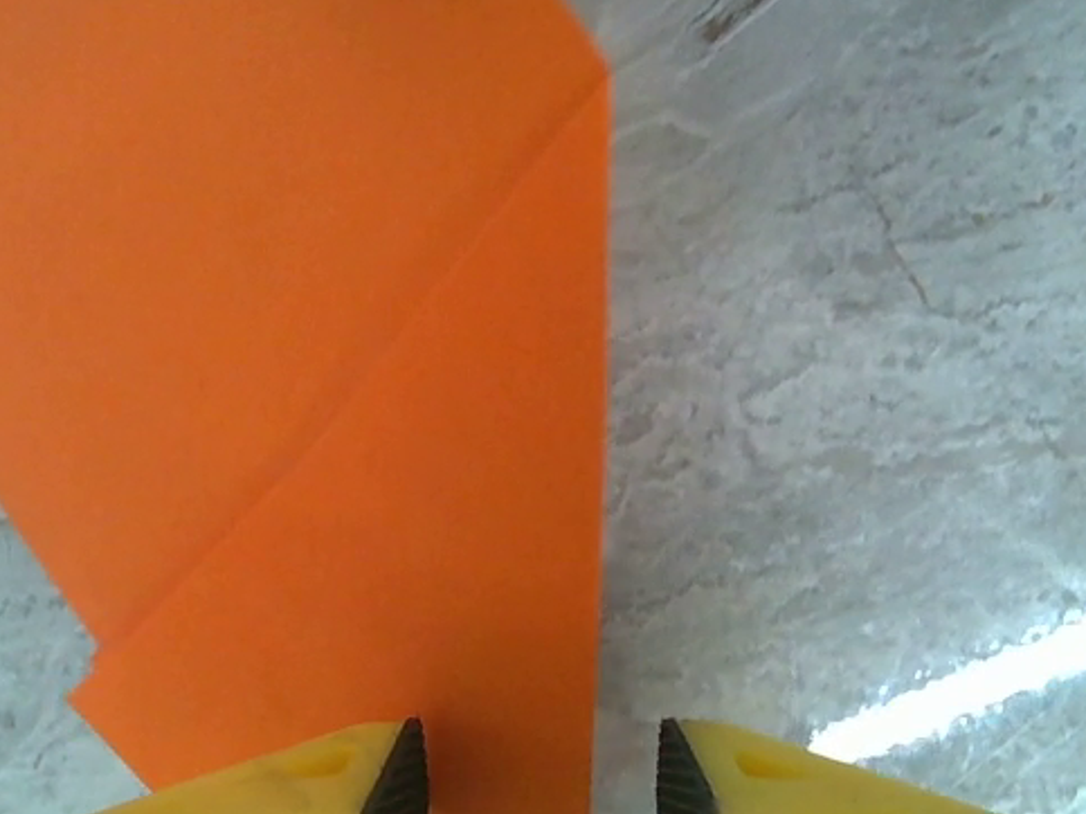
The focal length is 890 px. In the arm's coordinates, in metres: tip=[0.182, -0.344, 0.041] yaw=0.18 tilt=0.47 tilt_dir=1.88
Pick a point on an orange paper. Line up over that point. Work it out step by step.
Orange paper: pixel (210, 199)
Going straight down, the gripper lands at: (554, 699)
Gap right in the image ≈ -0.047 m
Gap up in the image ≈ 0.070 m
Image right, in the arm's axes = (cos(yaw), sin(yaw)) = (cos(0.18), sin(0.18)) = (0.984, 0.179)
Image up, in the arm's axes = (-sin(yaw), cos(yaw)) = (-0.179, 0.984)
Move = gap right · image right + gap up · image up = -0.047 · (0.984, 0.179) + 0.070 · (-0.179, 0.984) = (-0.059, 0.060) m
Goal = tip + move = (0.182, -0.344) + (-0.059, 0.060) = (0.123, -0.284) m
Distance to move = √((-0.059)² + 0.060²) = 0.084 m
Lined up to begin with (within 0.02 m)? 0.084 ≥ 0.02, so no
